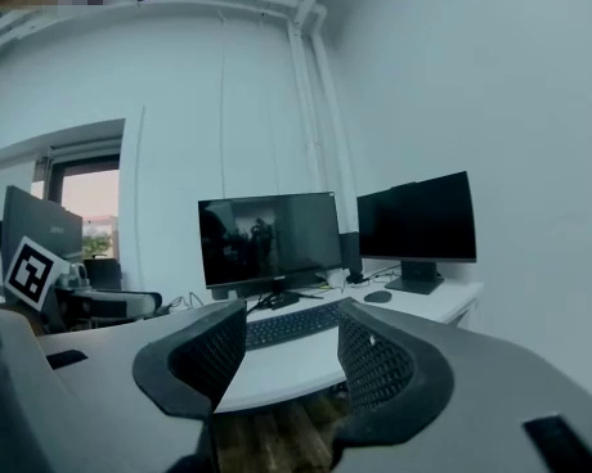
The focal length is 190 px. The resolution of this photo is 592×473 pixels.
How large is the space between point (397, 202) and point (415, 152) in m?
0.347

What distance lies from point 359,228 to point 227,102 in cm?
108.5

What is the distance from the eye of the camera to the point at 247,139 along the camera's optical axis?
102.9cm

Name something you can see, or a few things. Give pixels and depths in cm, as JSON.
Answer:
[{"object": "keyboard", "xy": [291, 325], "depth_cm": 58.9}]

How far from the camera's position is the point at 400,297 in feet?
2.323

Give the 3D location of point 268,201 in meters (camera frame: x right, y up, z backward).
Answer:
(-0.119, 0.151, -0.821)

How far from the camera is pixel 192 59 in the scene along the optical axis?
878 mm

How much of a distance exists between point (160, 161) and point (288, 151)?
750mm

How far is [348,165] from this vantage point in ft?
3.782

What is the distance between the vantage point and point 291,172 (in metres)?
1.124

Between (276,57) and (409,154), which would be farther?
(276,57)

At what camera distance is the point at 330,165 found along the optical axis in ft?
3.897

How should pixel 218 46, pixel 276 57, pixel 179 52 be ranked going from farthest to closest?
pixel 276 57
pixel 218 46
pixel 179 52

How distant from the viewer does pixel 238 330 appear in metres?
0.094

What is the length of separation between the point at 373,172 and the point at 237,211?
0.881m

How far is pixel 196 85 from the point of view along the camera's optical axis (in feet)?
2.961

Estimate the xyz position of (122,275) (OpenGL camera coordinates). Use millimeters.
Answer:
(-843, -221, -766)

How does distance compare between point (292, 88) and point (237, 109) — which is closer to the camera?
point (237, 109)
